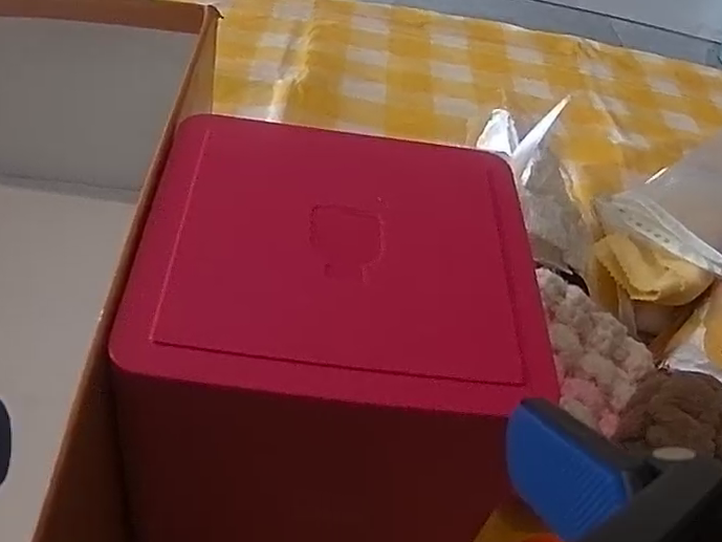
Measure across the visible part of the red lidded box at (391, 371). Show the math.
Actual size ≈ 11.4 cm
Opposite edges: (109, 333), (558, 394)
Size in the image = √((558 − 109)² + (394 − 333)²) = 453 px
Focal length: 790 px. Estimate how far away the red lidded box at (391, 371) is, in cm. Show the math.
Depth = focal length × actual size ÷ size in the image = 790 × 11.4 ÷ 453 = 19.9 cm
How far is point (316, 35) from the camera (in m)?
0.560
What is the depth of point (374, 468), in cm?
19.8
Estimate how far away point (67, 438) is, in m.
0.165
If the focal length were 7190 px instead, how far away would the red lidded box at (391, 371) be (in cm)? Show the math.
Depth = focal length × actual size ÷ size in the image = 7190 × 11.4 ÷ 453 = 180.9 cm
